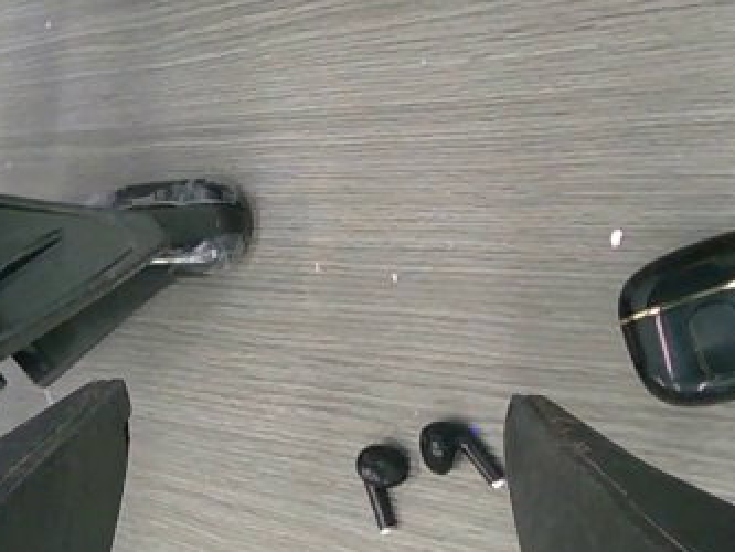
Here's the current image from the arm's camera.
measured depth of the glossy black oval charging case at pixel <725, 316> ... 23.4cm.
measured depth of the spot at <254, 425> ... 34.4cm.
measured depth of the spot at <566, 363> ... 27.9cm.
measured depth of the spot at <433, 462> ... 29.0cm.
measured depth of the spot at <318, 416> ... 32.8cm.
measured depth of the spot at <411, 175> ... 31.4cm.
